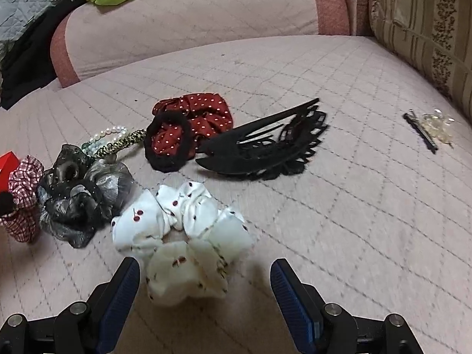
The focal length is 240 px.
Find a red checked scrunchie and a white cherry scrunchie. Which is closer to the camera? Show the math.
Red checked scrunchie: pixel (207, 114), depth ≈ 20.9 cm
White cherry scrunchie: pixel (192, 267), depth ≈ 11.3 cm
Depths: 11.3 < 20.9
Closer: white cherry scrunchie
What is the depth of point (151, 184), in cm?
21.0
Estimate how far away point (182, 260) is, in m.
0.115
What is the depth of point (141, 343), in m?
0.127
